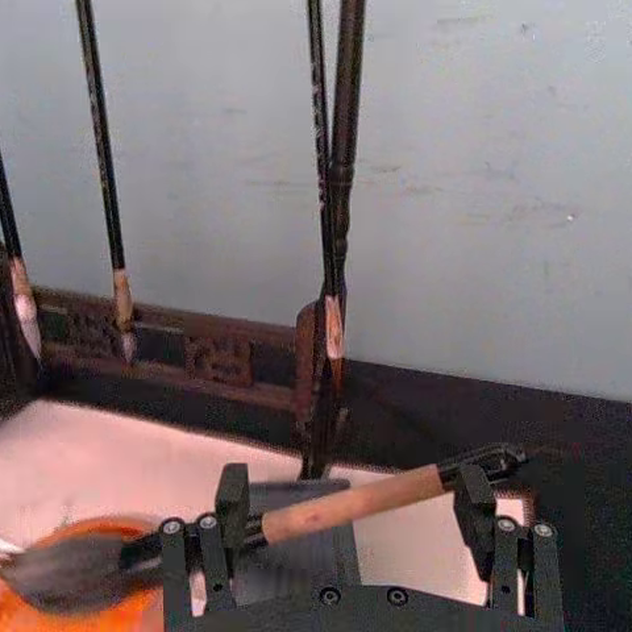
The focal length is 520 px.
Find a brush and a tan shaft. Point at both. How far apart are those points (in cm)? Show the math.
Brush: pixel (84, 573), depth ≈ 23.9 cm
Tan shaft: pixel (319, 514), depth ≈ 22.5 cm
Difference across the image ≈ 11.4 cm
Depth difference = 23.9 - 22.5 = 1.4 cm
Distance = sqrt(difference across the image^2 + depth difference^2) = sqrt(11.4^2 + 1.4^2) = 11.5 cm
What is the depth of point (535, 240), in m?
0.418
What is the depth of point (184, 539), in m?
0.134
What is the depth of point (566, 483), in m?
0.354
